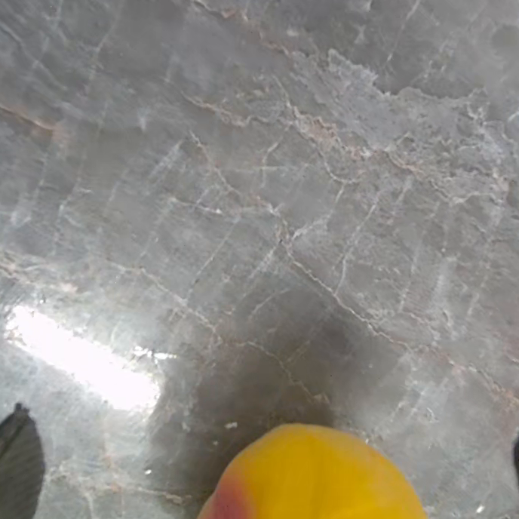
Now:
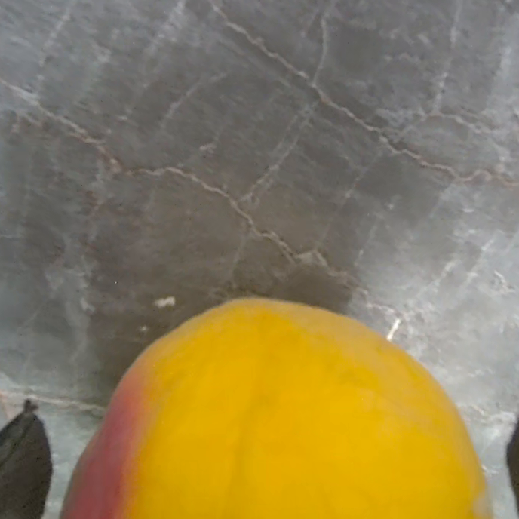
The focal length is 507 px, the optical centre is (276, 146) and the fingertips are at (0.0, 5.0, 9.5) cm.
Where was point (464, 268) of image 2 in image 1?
[409, 405]
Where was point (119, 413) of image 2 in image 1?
[228, 497]
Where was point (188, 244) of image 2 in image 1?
[251, 388]
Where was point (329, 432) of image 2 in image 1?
[352, 510]
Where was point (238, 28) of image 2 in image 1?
[299, 264]
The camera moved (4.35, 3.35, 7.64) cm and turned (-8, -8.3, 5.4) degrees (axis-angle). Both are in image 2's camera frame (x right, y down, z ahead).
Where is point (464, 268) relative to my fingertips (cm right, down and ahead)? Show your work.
In image 1: (409, 405)
Lens distortion: small, but non-square pixels can throw off triangulation
Estimated depth ≈ 13.3 cm
Right of the camera ≈ 4.9 cm
Down from the camera ≈ 3.0 cm
Offset = (right, down, depth) - fingertips = (4.9, 3.0, 13.3) - (0.0, 5.0, 9.5) = (4.9, -2.0, 3.8) cm
Would the fingertips close on that exact spot? no
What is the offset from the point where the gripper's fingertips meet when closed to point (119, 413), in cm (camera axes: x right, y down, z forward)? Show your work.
In image 1: (228, 497)
Lens distortion: small
Corrected for the turn = (228, 497) rotated by (8, 8.3, -5.4) degrees = (330, 401)
Shift in x = 330 - 119 = 211 px
Pixels from centre = 330 - 276 = 54 px
Depth = (focal length × move right - pixels from centre × move ahead) / shift = (507 × 4.35 - 54 × 7.64) / 211 = (2205.45 - 412.56) / 211 = 1792.89 / 211 = 8.5 cm
Right of the camera ≈ -2.6 cm
Down from the camera ≈ 4.2 cm
Offset = (right, down, depth) - fingertips = (-2.6, 4.2, 8.5) - (0.0, 5.0, 9.5) = (-2.6, -0.8, -1.0) cm
Would the fingertips close on that exact spot? maybe
